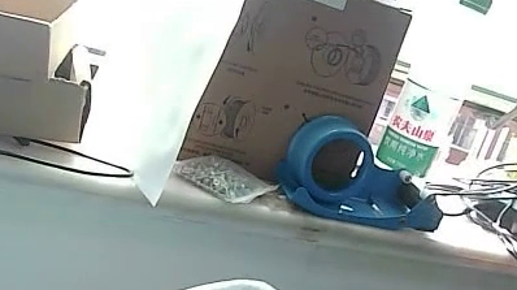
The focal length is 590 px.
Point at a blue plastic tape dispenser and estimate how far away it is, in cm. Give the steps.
Location: (346, 186)
Endpoints: (293, 137), (397, 229)
Size in the image = √((397 - 293)² + (229 - 137)²) = 139 px
Actual size ≈ 14.3 cm
Depth = focal length × actual size / size in the image = 590 × 14.3 / 139 = 60.7 cm
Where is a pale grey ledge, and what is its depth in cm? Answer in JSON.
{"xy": [86, 174], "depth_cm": 49.3}
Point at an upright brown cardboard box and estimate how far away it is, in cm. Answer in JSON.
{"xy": [292, 73], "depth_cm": 55.8}
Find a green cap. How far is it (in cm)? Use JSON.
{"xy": [477, 1], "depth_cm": 61.7}
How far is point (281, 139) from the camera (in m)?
0.585
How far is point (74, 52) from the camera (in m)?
0.541
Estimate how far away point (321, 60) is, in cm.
55.8
